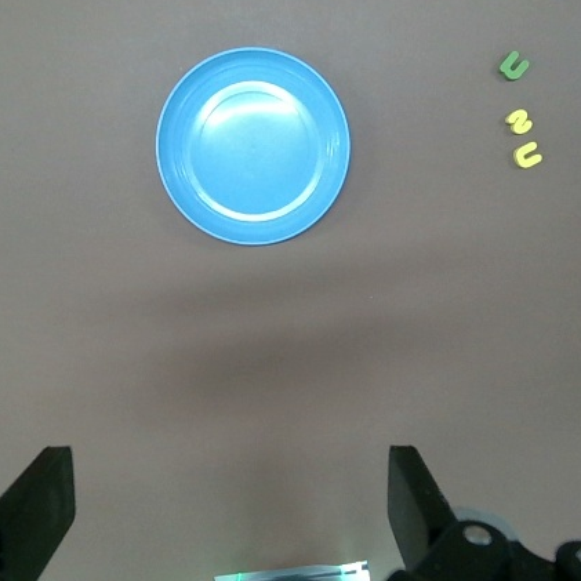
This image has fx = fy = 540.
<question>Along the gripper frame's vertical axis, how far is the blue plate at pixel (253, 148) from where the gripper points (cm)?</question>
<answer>13.9 up</answer>
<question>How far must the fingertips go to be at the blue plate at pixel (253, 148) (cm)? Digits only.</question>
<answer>43.4</answer>
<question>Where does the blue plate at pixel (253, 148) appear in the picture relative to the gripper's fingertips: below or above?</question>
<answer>above</answer>
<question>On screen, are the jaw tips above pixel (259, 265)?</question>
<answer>no</answer>
